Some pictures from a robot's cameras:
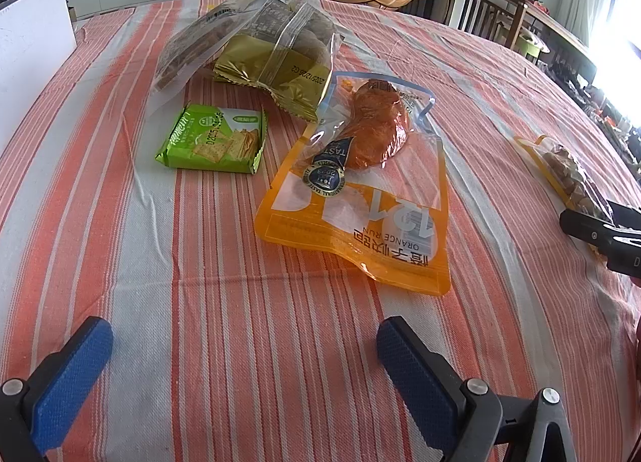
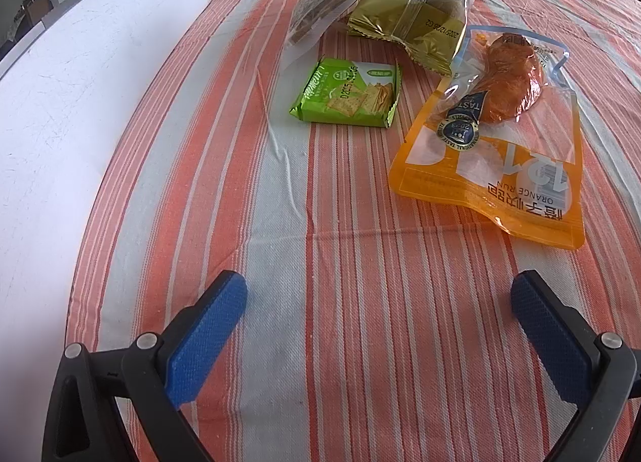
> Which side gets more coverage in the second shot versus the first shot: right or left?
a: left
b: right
a
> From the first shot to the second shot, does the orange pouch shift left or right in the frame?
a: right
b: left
a
